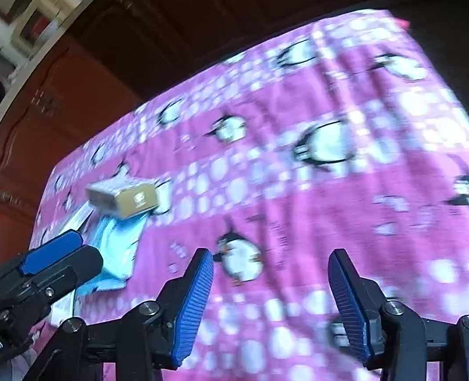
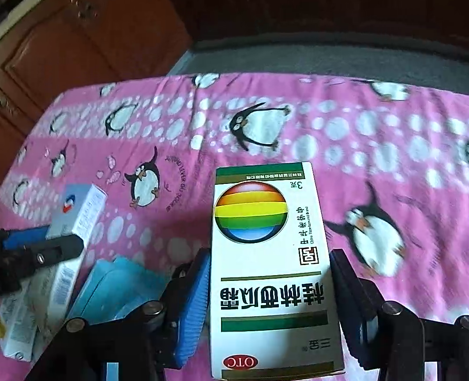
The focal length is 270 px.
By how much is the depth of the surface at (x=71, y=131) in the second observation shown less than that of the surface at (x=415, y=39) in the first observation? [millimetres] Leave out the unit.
435

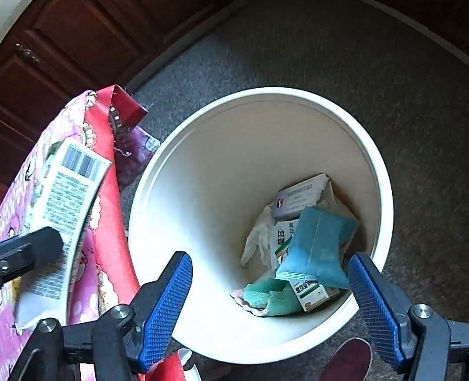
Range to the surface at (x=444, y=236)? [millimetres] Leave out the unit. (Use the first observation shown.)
120

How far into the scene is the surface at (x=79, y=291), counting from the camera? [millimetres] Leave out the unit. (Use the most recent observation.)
175

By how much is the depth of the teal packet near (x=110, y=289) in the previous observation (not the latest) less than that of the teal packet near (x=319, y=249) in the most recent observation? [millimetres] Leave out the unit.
155

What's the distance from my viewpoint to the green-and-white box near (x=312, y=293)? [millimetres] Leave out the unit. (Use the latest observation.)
336

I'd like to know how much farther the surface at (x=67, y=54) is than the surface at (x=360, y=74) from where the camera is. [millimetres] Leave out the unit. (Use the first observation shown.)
840

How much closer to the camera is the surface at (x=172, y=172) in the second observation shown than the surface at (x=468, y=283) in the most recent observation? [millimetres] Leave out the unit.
186

